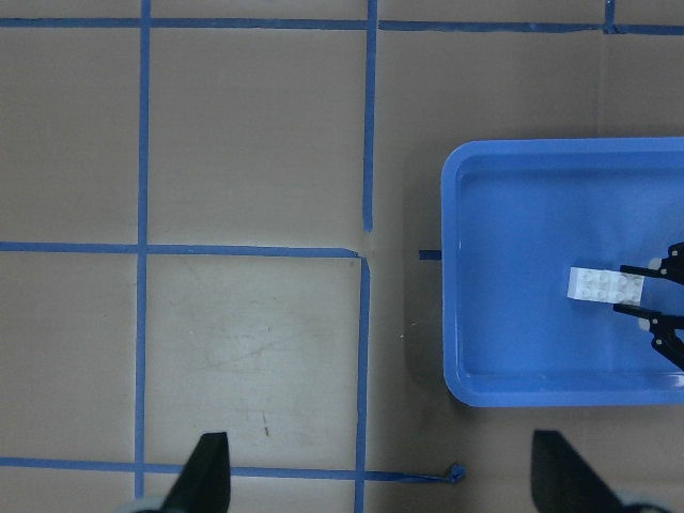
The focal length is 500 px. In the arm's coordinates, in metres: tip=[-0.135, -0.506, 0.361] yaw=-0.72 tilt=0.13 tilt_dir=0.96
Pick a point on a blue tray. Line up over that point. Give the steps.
Blue tray: at (532, 208)
Where the gripper would land: (364, 315)
Offset right in the image: about 0.179 m
Offset up in the image: about 0.111 m
Image right, in the arm's axes = (cos(yaw), sin(yaw)) = (cos(-0.72), sin(-0.72)) = (0.752, -0.659)
Image up, in the arm's axes = (-sin(yaw), cos(yaw)) = (0.659, 0.752)
Move = offset right * image right + offset up * image up = 0.179 * (0.752, -0.659) + 0.111 * (0.659, 0.752) = (0.208, -0.034) m
New position = tip + move = (-0.135, -0.506) + (0.208, -0.034) = (0.073, -0.540) m
Length of the move = sqrt(0.208^2 + (-0.034)^2) = 0.211 m
Already lined up (within 0.02 m)? 0.211 >= 0.02, so no
